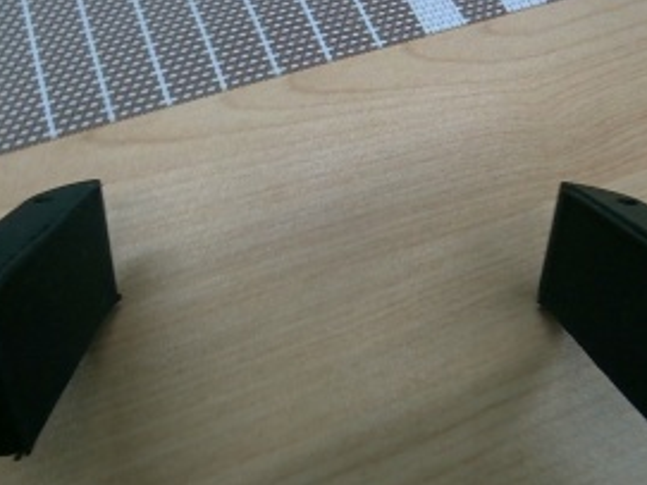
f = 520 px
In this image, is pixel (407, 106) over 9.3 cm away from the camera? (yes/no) Yes
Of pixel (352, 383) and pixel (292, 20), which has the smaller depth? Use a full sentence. When pixel (352, 383) and pixel (292, 20) are compared by distance to the camera, the closer is pixel (352, 383).
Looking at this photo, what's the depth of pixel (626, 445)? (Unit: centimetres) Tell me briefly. The scene depth at pixel (626, 445) is 9.4 cm.
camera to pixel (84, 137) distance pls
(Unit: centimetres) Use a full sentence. From where the picture was taken, pixel (84, 137) is about 10.9 cm away.
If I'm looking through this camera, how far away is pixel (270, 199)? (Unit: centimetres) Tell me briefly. Pixel (270, 199) has a depth from the camera of 10.6 cm.
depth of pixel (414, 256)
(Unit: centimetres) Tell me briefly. The picture puts pixel (414, 256) at a depth of 10.4 cm.
